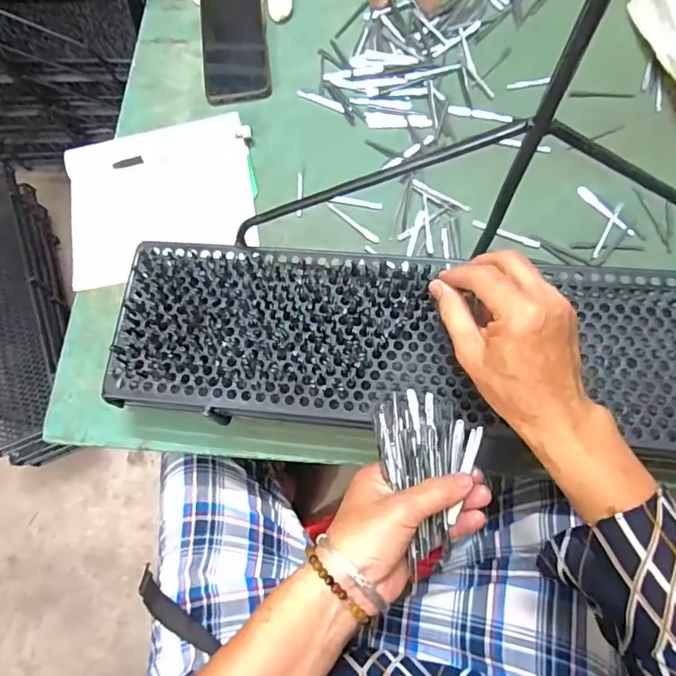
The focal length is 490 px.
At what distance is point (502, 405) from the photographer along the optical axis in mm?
308

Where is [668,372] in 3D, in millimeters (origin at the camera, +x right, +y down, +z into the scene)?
(250, 26, 373)

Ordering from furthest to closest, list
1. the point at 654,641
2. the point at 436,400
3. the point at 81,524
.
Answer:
the point at 81,524
the point at 436,400
the point at 654,641

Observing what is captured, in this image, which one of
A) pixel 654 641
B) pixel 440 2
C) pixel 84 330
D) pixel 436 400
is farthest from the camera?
pixel 440 2

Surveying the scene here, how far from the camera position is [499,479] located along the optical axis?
51.7 cm

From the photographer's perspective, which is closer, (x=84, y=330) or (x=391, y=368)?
(x=391, y=368)

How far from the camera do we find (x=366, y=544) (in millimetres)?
301

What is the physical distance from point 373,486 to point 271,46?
0.529 meters

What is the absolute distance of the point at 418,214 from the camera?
50.0 cm

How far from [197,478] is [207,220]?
0.906 feet

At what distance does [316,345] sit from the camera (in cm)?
39.7

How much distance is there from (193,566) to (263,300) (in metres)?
0.265

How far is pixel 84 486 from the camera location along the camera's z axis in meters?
1.040

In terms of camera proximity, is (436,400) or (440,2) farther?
(440,2)

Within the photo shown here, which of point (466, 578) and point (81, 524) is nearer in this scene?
point (466, 578)

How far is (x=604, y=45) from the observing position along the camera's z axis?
1.805ft

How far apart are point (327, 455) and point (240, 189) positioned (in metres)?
0.298

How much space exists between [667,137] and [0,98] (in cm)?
128.5

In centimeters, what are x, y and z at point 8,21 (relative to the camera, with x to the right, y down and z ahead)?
(-66.2, -63.5, 96.2)

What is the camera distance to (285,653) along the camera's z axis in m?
0.290

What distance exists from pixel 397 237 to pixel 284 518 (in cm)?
31.6

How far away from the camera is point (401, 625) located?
426 millimetres

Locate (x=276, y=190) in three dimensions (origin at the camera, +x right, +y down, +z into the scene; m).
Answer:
(-0.068, -0.161, 0.528)
